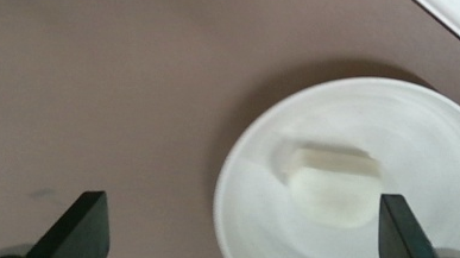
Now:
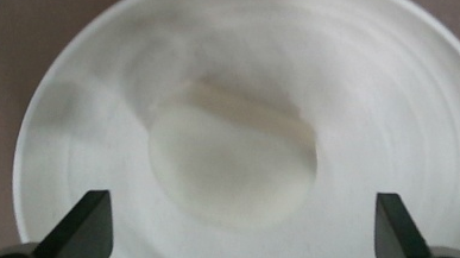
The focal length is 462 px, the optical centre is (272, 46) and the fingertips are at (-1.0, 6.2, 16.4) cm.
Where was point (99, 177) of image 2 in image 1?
[256, 214]
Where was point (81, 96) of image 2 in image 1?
[242, 172]
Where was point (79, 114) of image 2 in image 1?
[242, 182]
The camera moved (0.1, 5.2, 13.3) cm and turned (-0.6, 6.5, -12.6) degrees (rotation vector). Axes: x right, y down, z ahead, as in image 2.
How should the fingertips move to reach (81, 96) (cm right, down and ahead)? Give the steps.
Same point in image 1: (242, 172)
Lens distortion: small
Corrected for the turn = (242, 172) rotated by (0.6, -6.5, 12.6) degrees = (162, 153)
Parallax in x = 162 - 81 = 81 px
Pixels from centre = 162 - 272 = -110 px
Depth = (focal length * move right - pixels from centre * move ahead) / parallax = (462 * 0.1 - (-110) * 13.3) / 81 = (46.2 - (-1463)) / 81 = 1509.2 / 81 = 18.6 cm
Right of the camera = (x - centre x) * depth / focal length = (81 - 272) * 18.6 / 462 = -7.7 cm
Down from the camera = (y - centre y) * depth / focal length = (96 - 46) * 18.6 / 462 = 2.0 cm
Offset = (right, down, depth) - fingertips = (-7.7, 2.0, 18.6) - (-1.0, 6.2, 16.4) = (-6.7, -4.2, 2.2) cm
Between the fingers? no
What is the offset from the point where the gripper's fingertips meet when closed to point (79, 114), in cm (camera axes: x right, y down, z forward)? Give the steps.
Same point in image 1: (242, 182)
Lens distortion: small
Corrected for the turn = (242, 182) rotated by (0.6, -6.5, 12.6) degrees = (160, 163)
Parallax in x = 160 - 79 = 81 px
Pixels from centre = 160 - 272 = -112 px
Depth = (focal length * move right - pixels from centre * move ahead) / parallax = (462 * 0.1 - (-112) * 13.3) / 81 = (46.2 - (-1489.6)) / 81 = 1535.8 / 81 = 19.0 cm
Right of the camera = (x - centre x) * depth / focal length = (79 - 272) * 19.0 / 462 = -7.9 cm
Down from the camera = (y - centre y) * depth / focal length = (114 - 46) * 19.0 / 462 = 2.8 cm
Offset = (right, down, depth) - fingertips = (-7.9, 2.8, 19.0) - (-1.0, 6.2, 16.4) = (-6.9, -3.4, 2.6) cm
Between the fingers? no
